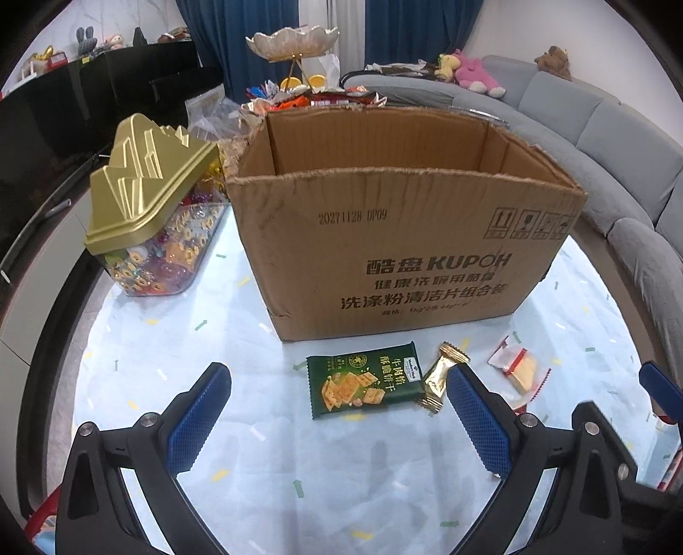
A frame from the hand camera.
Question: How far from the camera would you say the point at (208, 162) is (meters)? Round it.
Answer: 0.28m

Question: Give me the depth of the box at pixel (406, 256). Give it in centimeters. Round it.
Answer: 15cm

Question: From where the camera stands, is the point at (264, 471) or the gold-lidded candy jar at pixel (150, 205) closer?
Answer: The point at (264, 471)

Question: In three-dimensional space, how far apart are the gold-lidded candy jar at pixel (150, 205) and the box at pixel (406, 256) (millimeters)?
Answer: 227mm

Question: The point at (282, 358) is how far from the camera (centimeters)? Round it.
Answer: 21cm

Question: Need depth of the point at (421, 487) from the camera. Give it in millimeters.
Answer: 141mm

